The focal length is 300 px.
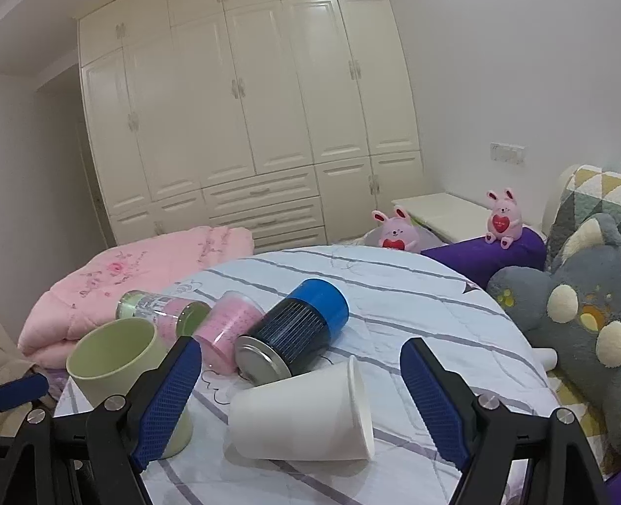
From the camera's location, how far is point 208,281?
0.495 metres

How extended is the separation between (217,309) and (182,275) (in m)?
0.803

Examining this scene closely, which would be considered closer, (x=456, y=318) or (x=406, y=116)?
(x=456, y=318)

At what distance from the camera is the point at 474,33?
99.7cm

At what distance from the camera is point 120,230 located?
1.938 meters

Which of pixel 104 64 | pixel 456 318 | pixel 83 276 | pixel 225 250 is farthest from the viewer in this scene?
pixel 104 64

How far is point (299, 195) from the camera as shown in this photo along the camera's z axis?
2025 mm

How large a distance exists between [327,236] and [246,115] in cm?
100.2

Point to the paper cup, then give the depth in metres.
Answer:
(304,417), 0.156 metres

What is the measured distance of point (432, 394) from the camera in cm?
8.1

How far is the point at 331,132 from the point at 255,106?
530mm

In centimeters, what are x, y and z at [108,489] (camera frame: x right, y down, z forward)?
(-4.1, 4.9, 3.7)

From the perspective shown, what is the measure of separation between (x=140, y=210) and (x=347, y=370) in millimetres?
2168

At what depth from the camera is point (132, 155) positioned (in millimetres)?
1780

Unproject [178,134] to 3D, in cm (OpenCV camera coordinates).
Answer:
(-87.3, -79.5, 178.7)

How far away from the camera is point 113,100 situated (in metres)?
1.618

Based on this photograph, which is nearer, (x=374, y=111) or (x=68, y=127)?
(x=374, y=111)

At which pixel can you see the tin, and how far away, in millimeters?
[294,333], 244 millimeters

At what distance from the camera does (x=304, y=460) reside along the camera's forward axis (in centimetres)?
16.1
